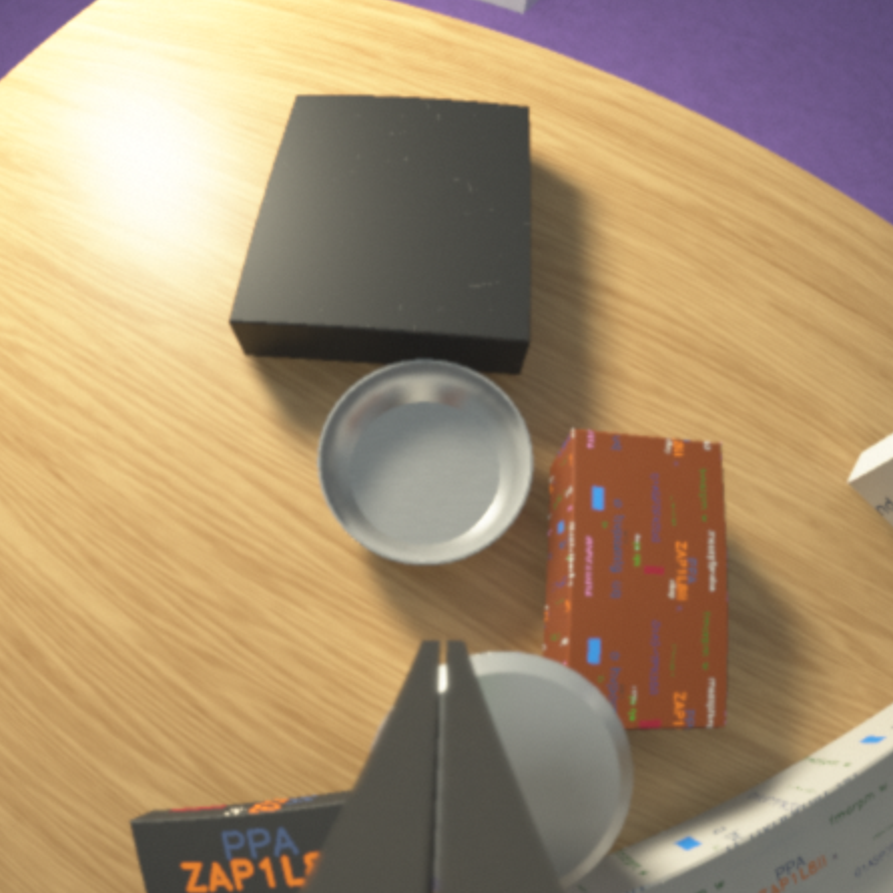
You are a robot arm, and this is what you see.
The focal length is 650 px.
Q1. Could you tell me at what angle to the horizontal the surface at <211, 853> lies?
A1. ~0°

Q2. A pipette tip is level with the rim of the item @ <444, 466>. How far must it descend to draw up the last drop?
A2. ~1.7 cm

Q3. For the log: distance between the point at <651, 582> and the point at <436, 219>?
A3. ~17.9 cm

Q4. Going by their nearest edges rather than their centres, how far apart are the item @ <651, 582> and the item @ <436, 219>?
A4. ~4.4 cm

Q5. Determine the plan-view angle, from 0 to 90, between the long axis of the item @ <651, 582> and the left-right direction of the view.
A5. ~86°

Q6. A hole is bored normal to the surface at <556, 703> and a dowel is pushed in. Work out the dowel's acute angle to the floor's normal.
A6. ~0°

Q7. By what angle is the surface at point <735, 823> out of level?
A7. ~90°

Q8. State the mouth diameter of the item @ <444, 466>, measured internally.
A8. ~8.2 cm

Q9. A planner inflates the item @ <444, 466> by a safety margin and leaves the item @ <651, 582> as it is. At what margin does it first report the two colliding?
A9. ~1.1 cm

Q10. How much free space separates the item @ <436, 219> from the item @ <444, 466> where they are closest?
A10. ~0.8 cm

